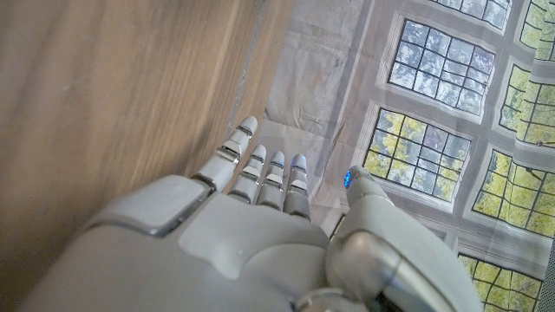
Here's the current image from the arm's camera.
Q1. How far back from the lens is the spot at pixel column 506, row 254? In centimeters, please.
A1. Estimated at 54.4 centimeters.

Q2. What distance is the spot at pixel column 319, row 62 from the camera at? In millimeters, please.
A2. The camera is 520 millimeters from the spot at pixel column 319, row 62.

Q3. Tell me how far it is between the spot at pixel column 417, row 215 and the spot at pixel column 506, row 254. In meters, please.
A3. Just about 0.299 meters.

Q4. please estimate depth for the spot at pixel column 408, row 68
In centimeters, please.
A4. About 51.0 centimeters.

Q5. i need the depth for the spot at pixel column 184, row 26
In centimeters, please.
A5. Roughly 11.8 centimeters.

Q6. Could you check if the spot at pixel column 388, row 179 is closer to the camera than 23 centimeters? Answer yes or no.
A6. no

